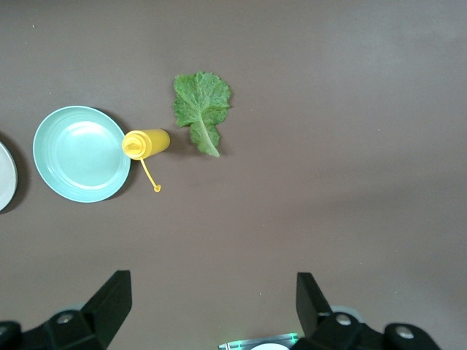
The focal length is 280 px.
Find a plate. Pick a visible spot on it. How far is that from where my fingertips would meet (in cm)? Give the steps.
Where the fingertips would meet: pixel (216, 278), depth ≈ 16.4 cm
Plate: pixel (82, 162), depth ≈ 59.0 cm
Ahead = object depth - fingertip depth = 59.0 - 16.4 = 42.6 cm
Right of the fingertips ≈ -31.1 cm
Down from the fingertips ≈ -8.9 cm
Distance = √(ahead² + right² + down²) = √(42.6² + (-31.1)² + (-8.9)²) = 53.5 cm
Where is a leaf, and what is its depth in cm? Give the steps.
Location: (201, 106)
Edge pixels: (202, 71), (202, 152)
Size in the image = 152 - 71 = 81 px
True size ≈ 15.7 cm
Distance = focal length · true size / size in the image = 280 · 15.7 / 81 = 54.3 cm
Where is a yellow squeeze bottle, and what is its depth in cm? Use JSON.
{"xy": [141, 144], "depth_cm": 44.1}
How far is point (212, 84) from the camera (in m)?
0.557
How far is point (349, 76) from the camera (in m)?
0.561
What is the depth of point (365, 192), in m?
0.609
